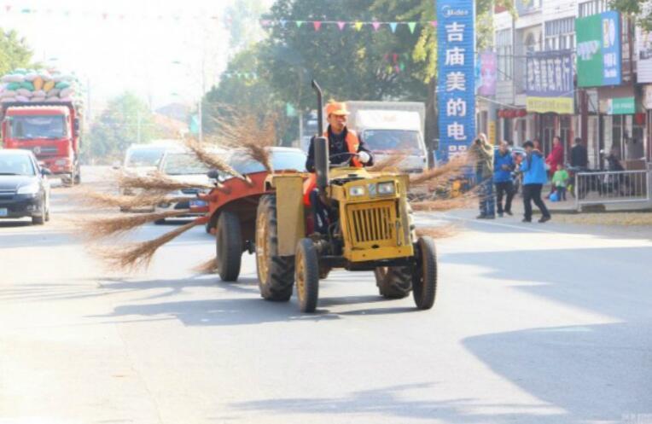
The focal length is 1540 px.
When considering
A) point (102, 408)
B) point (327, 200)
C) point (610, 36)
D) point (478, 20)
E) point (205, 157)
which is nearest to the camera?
point (102, 408)

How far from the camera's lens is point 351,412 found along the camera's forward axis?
851 centimetres

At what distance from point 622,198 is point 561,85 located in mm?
17758

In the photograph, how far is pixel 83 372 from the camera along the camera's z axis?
10.2m

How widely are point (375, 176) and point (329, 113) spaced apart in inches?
40.4

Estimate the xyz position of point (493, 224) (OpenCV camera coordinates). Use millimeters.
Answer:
(3206, 245, 29531)

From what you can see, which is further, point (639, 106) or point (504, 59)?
point (504, 59)

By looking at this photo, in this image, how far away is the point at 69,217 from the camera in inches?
677

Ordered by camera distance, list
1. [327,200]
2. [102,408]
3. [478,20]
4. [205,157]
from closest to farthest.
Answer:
[102,408] → [327,200] → [205,157] → [478,20]

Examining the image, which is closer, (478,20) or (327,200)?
(327,200)

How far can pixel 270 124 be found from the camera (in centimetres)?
1658

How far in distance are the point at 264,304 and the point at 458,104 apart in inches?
1141

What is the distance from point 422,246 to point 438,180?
2.94m

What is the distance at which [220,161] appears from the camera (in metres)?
17.4

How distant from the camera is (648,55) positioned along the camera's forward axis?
1738 inches

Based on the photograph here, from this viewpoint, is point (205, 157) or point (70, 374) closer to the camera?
point (70, 374)

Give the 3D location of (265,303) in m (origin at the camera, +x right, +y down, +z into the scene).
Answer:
(-0.56, 0.86, 14.50)

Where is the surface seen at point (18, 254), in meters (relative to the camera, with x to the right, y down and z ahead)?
(-4.26, 0.59, 21.38)

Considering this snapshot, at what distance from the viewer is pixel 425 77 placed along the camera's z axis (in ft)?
195

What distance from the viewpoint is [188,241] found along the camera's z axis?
78.5 ft

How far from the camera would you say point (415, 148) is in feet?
127

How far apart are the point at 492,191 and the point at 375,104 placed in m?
9.85

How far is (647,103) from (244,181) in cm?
3077
